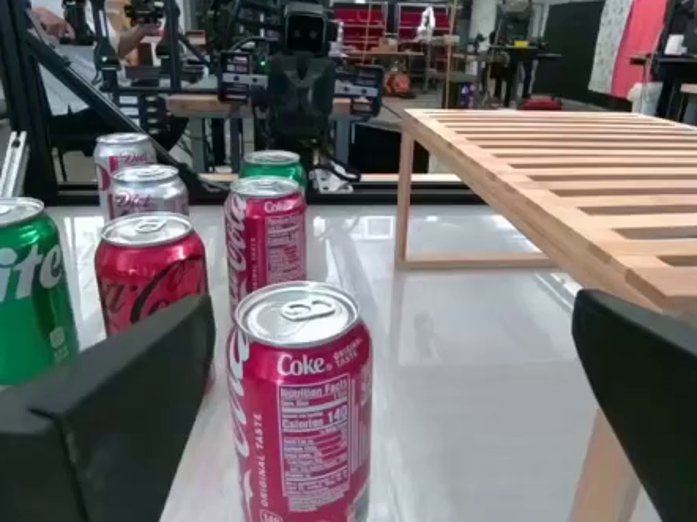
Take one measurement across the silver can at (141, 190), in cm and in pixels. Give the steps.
Real size ≈ 5.9 cm
Opposite edges: (112, 191), (186, 189)
Size in pixels = √((186 − 112)² + (191 − 189)²) = 74 px
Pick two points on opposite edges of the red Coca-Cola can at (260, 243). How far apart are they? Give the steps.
Real size ≈ 6.1 cm
Opposite edges: (227, 243), (305, 243)
Size in pixels = 305 − 227 = 78 px
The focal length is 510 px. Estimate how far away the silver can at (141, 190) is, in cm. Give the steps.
Depth = focal length × real size ÷ size in pixels = 510 × 5.9 ÷ 74 = 40.7 cm
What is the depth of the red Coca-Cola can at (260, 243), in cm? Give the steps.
Depth = focal length × real size ÷ size in pixels = 510 × 6.1 ÷ 78 = 39.9 cm
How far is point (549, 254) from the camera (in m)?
0.219
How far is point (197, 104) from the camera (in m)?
2.176
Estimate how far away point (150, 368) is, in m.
0.080
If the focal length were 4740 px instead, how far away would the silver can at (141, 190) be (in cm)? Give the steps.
Depth = focal length × real size ÷ size in pixels = 4740 × 5.9 ÷ 74 = 377.9 cm
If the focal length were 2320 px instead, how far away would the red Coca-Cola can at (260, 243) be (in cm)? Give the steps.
Depth = focal length × real size ÷ size in pixels = 2320 × 6.1 ÷ 78 = 181.4 cm
